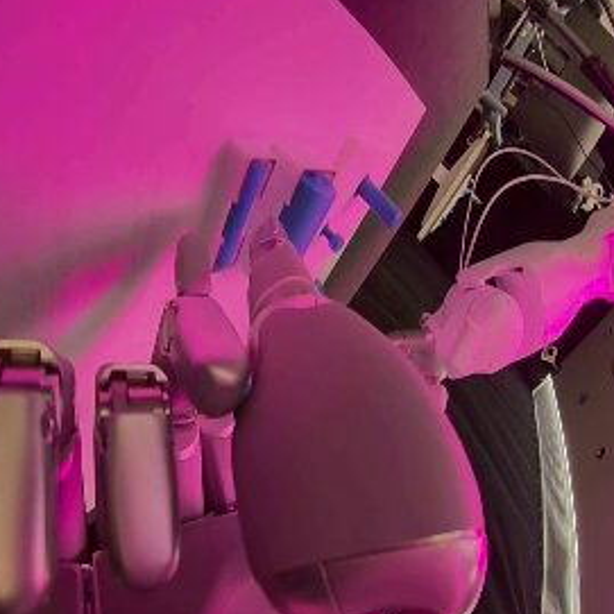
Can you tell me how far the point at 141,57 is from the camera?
66mm

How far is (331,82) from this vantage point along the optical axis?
146 millimetres

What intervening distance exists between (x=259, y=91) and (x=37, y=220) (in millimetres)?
90

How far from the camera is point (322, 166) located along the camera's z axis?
0.160m

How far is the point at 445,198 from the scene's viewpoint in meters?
1.603

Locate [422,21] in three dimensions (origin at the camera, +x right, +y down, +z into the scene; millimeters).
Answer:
(92, -167, 185)

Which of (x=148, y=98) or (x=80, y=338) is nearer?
(x=148, y=98)

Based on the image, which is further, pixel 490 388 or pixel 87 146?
pixel 490 388

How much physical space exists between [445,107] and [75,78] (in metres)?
0.458

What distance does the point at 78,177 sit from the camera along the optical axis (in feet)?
0.231

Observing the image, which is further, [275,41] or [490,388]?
[490,388]

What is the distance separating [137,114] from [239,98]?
0.139ft

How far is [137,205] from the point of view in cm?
9.6

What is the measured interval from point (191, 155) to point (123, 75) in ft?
0.132

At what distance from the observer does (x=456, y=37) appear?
0.260m

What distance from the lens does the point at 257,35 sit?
93 millimetres

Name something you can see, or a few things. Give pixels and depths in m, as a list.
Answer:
- blue bars (309, 209): 0.153 m

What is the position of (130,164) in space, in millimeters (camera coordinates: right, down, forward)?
(-56, -39, 84)
